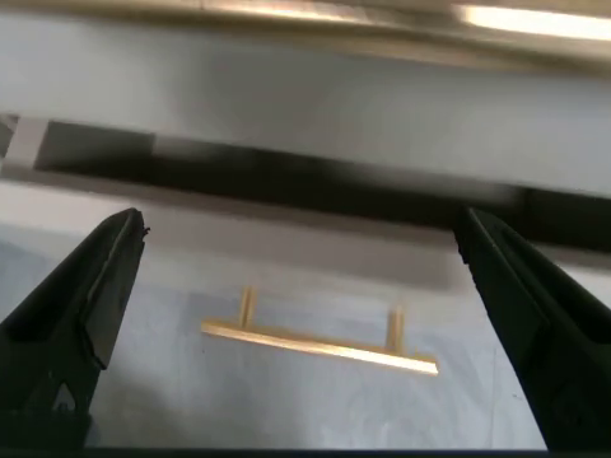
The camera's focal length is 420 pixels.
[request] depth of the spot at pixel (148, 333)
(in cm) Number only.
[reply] 66.4
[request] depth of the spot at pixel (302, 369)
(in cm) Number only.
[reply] 63.6
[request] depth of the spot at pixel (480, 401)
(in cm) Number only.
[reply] 62.1
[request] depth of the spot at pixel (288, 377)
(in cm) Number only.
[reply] 63.6
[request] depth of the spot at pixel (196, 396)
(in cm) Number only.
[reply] 64.0
